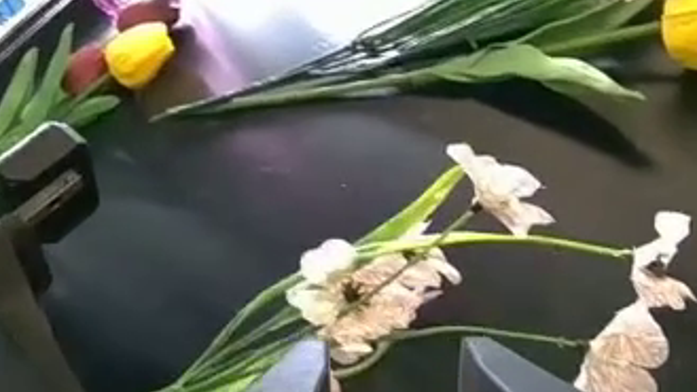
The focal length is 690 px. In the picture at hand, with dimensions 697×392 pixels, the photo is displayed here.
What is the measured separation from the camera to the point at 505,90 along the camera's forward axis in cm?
30.7

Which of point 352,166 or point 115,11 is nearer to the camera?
point 352,166

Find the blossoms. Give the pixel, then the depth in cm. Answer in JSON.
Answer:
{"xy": [363, 293], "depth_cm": 21.5}

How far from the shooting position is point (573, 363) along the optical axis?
20.2 centimetres

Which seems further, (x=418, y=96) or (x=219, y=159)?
(x=219, y=159)

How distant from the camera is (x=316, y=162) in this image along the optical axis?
33.2 centimetres

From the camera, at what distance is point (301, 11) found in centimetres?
45.7

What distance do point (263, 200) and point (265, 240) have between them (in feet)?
0.097

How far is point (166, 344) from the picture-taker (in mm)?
288

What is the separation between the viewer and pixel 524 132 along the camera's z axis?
28.2 cm

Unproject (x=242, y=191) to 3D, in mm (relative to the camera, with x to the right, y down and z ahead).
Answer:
(-52, -2, 342)

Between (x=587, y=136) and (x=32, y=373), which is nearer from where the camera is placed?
(x=587, y=136)

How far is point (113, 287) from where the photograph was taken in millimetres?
335

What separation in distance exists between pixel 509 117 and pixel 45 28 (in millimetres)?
500

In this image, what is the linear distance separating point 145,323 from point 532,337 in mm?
174

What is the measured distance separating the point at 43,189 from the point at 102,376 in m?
0.084

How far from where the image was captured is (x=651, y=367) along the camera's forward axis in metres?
0.185

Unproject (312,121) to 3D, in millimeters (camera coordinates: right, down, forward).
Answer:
(-19, -38, 360)
